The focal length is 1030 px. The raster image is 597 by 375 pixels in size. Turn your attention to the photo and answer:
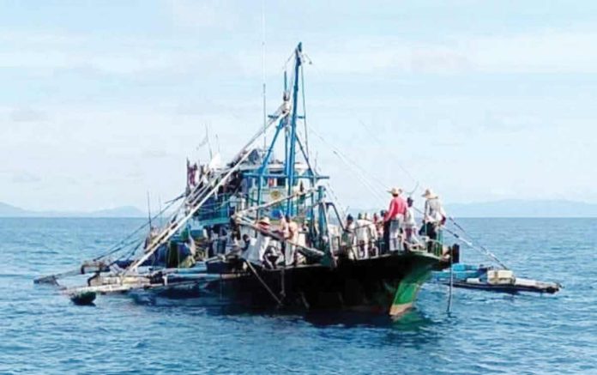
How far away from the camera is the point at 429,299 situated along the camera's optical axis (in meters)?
48.7

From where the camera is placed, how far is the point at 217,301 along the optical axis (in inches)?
1774

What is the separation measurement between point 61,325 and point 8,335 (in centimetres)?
275

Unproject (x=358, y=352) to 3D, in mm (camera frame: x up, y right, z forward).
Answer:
(-5333, 1958, 33344)

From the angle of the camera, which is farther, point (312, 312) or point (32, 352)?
point (312, 312)

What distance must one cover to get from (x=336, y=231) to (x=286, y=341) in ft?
33.6

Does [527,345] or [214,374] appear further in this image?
[527,345]

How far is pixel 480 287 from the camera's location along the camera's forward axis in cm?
4975

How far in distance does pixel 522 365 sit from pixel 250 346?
8945 millimetres

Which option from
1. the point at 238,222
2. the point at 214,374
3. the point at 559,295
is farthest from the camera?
the point at 559,295

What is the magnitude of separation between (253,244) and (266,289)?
2052mm

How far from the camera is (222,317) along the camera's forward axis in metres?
41.8

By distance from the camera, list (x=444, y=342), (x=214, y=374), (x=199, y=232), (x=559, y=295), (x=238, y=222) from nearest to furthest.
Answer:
(x=214, y=374)
(x=444, y=342)
(x=238, y=222)
(x=559, y=295)
(x=199, y=232)

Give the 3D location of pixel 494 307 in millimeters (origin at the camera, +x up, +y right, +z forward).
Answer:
(-5401, 8815, 46312)

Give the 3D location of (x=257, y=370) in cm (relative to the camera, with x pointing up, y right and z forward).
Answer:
(-545, -122, 3072)

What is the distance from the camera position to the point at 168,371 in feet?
101

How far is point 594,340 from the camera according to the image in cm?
3800

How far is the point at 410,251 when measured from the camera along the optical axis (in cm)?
3722

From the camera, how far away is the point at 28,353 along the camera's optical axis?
113ft

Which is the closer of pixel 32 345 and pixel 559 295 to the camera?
pixel 32 345

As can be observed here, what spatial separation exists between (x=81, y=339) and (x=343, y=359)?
34.1 feet

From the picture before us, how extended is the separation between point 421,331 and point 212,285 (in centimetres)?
1072

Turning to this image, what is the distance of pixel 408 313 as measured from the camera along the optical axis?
138 feet
